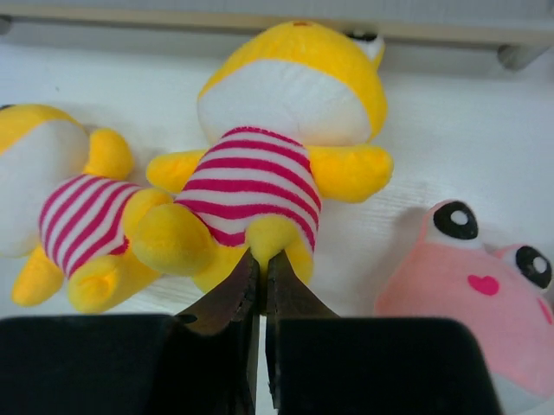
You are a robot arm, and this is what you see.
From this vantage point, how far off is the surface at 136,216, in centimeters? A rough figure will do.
22 centimeters
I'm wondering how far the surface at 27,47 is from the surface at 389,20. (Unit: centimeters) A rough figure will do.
33 centimeters
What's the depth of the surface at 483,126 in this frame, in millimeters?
261 millimeters
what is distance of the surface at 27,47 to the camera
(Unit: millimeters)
319 millimeters
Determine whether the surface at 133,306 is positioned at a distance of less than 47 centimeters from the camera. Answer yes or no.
yes
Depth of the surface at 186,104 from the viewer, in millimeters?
295 millimeters
